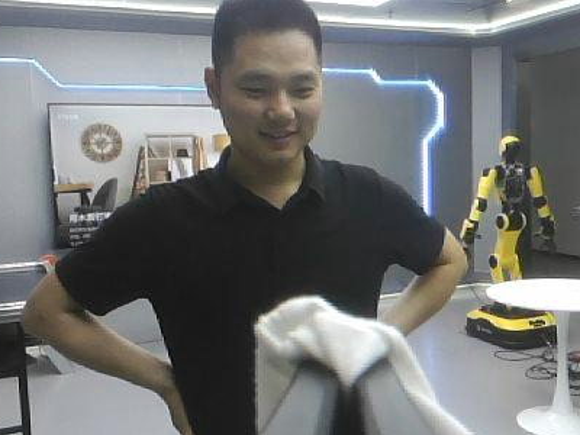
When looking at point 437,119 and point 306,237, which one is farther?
point 437,119

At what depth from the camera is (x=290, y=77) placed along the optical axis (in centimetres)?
93.3

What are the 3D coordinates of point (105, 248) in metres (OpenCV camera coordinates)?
(-0.273, 0.046, 1.093)

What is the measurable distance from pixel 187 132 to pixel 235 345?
5.318 meters

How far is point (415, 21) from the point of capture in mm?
6200

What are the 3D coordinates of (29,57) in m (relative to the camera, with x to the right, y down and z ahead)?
(-2.047, -1.270, 5.890)

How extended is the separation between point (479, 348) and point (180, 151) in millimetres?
2999

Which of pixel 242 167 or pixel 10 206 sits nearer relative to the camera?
pixel 242 167

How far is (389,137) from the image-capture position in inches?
258.59

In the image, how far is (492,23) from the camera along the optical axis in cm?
633.3

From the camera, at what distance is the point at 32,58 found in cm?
589.5

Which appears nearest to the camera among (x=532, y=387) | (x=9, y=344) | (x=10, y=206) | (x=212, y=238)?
(x=212, y=238)

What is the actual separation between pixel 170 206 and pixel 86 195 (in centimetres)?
515.7

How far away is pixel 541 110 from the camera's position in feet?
21.277

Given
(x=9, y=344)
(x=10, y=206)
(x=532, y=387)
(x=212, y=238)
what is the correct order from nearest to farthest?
1. (x=212, y=238)
2. (x=9, y=344)
3. (x=532, y=387)
4. (x=10, y=206)

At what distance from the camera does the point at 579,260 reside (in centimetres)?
619.6

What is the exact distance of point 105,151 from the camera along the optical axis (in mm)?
6071

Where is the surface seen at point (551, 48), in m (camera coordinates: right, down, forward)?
(2.317, -1.500, 6.226)

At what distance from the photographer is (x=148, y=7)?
560.1cm

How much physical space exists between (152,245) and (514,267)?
4.421 meters

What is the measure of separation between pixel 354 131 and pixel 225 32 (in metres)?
5.590

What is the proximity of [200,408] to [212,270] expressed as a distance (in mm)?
236

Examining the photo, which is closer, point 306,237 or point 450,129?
point 306,237
